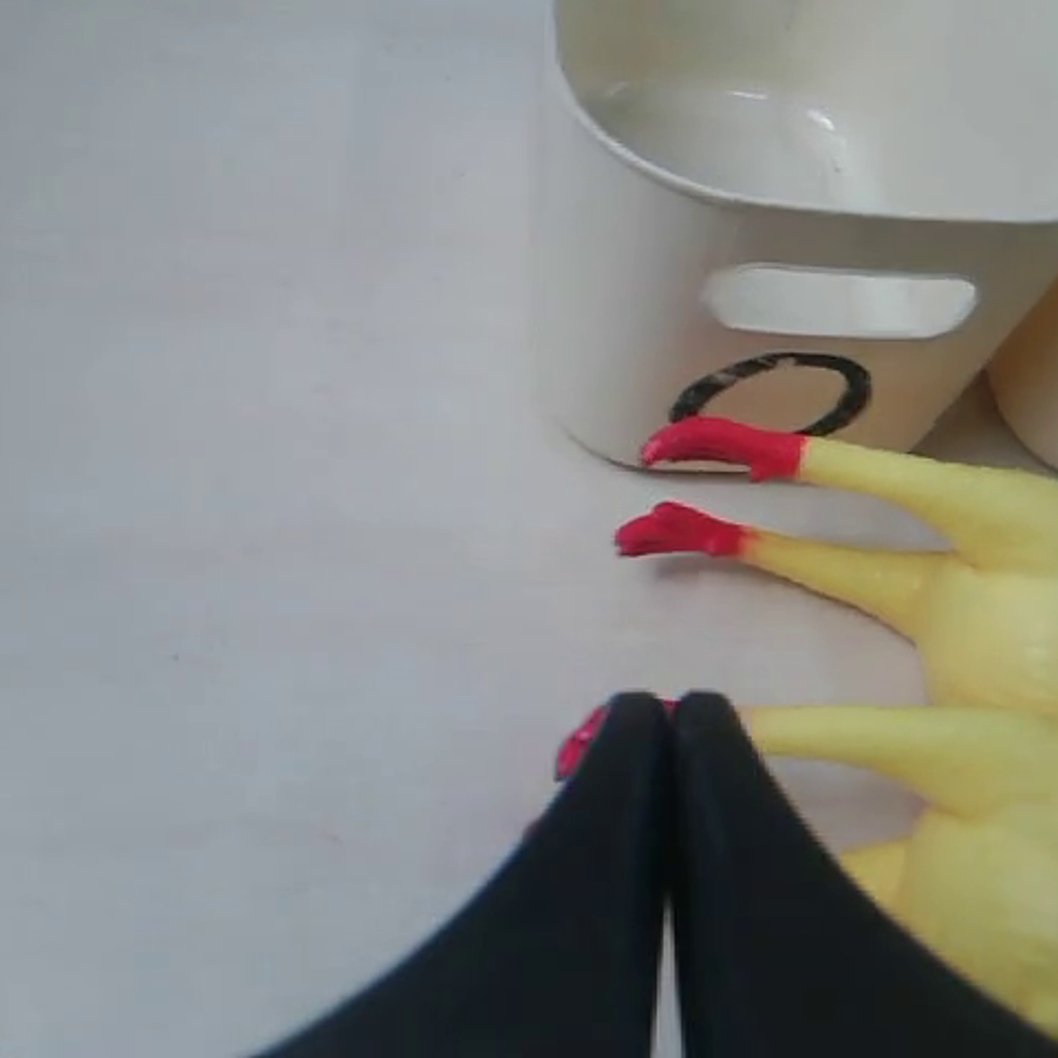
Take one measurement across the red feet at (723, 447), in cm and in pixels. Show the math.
True size ≈ 4.4 cm
Opposite edges: (652, 438), (801, 457)
Size in the image = √((801 - 652)² + (457 - 438)²) = 150 px
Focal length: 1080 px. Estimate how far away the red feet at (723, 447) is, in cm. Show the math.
Depth = focal length × true size / size in the image = 1080 × 4.4 / 150 = 31.7 cm
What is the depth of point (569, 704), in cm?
34.4
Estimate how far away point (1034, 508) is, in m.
0.302
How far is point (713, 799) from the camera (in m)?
0.091
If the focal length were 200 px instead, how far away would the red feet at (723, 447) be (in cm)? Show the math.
Depth = focal length × true size / size in the image = 200 × 4.4 / 150 = 5.9 cm
